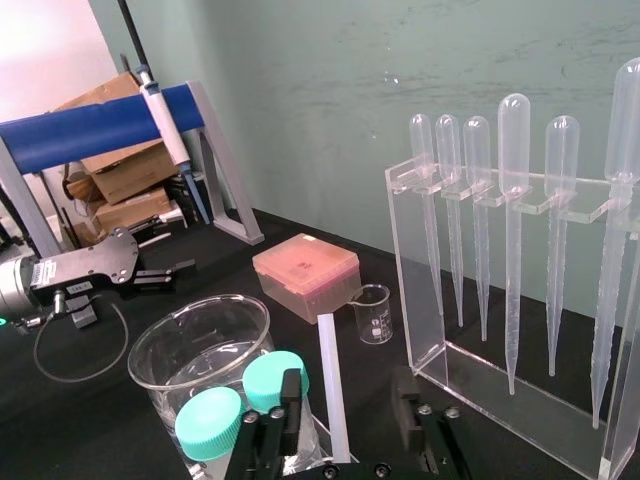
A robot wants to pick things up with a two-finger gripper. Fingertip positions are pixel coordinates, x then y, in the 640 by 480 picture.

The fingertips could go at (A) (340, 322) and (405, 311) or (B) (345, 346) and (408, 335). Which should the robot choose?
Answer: A

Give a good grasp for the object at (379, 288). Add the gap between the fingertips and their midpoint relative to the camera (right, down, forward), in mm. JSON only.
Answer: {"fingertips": [[344, 324], [402, 315]], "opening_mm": 60, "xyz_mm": [50, 75, 400]}

